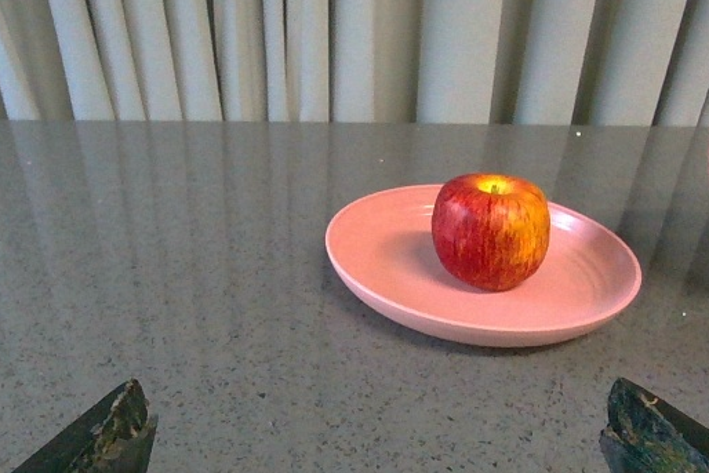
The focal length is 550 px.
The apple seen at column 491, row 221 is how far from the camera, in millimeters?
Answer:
311 millimeters
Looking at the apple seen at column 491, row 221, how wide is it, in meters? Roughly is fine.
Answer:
0.07 meters
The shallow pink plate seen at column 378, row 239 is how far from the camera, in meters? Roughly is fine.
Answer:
0.40 meters
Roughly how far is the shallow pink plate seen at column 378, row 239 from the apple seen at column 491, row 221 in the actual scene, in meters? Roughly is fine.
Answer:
0.10 meters
